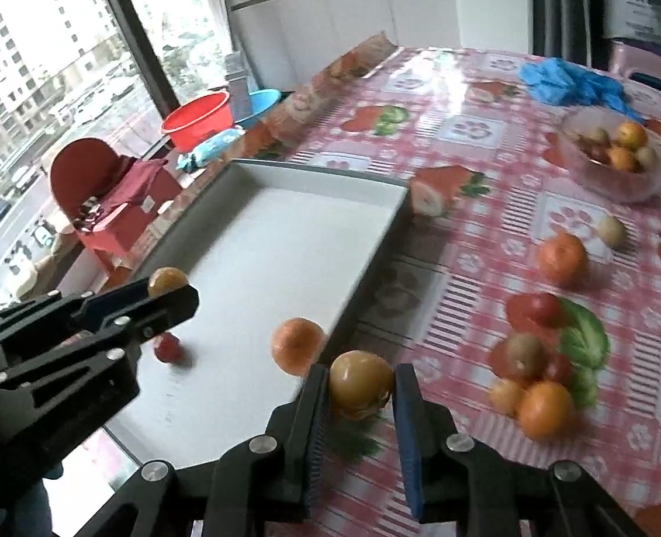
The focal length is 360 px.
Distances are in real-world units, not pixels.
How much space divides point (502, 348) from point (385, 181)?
0.169m

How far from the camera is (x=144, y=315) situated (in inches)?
5.64

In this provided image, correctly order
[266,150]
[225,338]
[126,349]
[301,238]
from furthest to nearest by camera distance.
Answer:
[266,150] > [301,238] > [225,338] > [126,349]

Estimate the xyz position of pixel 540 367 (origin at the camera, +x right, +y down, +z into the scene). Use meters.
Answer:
(0.126, 0.059, 0.184)

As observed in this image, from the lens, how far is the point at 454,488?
62mm

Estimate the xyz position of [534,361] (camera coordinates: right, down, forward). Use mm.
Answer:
(121, 55, 184)

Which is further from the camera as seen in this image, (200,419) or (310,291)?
(310,291)

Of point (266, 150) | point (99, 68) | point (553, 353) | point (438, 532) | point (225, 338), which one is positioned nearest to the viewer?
point (438, 532)

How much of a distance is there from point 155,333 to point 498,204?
0.940 feet

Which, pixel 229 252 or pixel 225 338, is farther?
pixel 229 252

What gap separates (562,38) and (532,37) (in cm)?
11.3

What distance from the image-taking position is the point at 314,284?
286mm

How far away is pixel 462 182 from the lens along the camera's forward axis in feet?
1.063

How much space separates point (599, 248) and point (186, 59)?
205.7 centimetres

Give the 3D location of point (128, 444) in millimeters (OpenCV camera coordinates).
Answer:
(-162, 134, 224)

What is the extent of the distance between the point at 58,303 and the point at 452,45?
1524mm

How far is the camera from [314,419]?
0.086 metres

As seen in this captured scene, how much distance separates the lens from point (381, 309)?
26.0 centimetres

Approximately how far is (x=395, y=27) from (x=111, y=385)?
62.77 inches

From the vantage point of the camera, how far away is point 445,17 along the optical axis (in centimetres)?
110.5

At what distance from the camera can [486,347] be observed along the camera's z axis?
0.219 metres

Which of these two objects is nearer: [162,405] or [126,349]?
[126,349]

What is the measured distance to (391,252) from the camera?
11.12 inches
